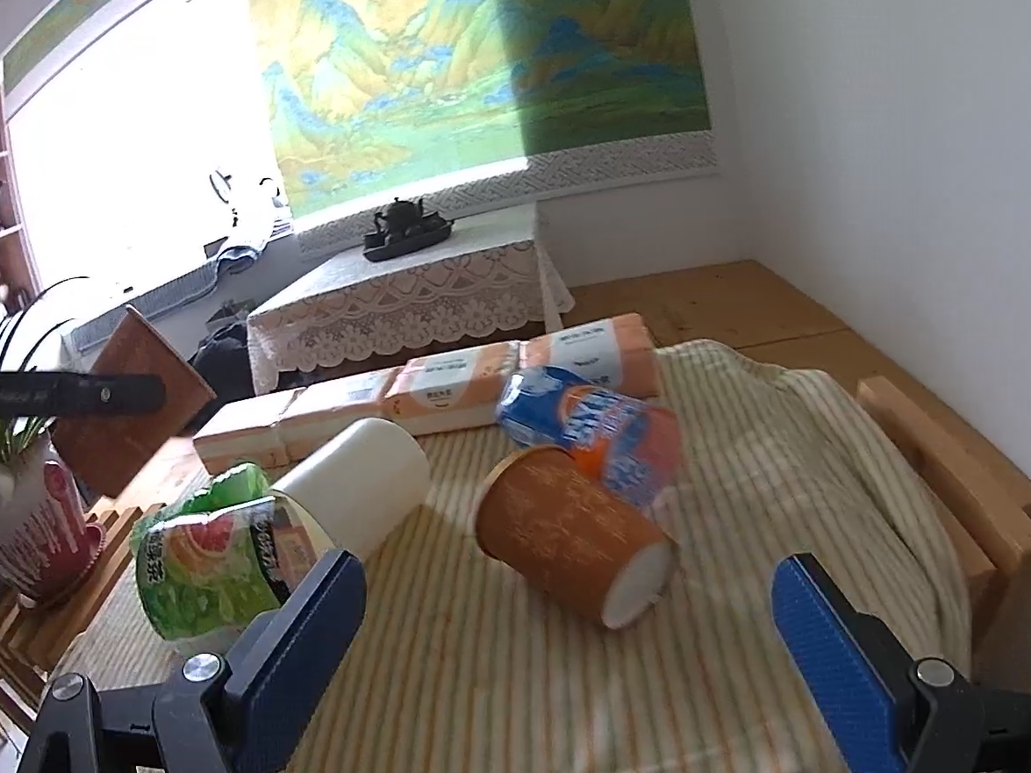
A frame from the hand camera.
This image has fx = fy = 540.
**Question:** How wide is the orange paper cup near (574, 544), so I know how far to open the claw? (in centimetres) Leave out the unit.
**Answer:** 5.7

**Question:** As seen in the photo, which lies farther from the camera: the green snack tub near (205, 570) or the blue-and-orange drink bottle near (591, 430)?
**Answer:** blue-and-orange drink bottle

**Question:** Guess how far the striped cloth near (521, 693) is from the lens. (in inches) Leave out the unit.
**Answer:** 8.9

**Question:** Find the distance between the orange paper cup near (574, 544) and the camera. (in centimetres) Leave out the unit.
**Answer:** 23.8

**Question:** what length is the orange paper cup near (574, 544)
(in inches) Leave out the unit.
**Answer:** 4.1

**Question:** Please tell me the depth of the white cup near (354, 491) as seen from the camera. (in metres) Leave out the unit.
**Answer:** 0.305

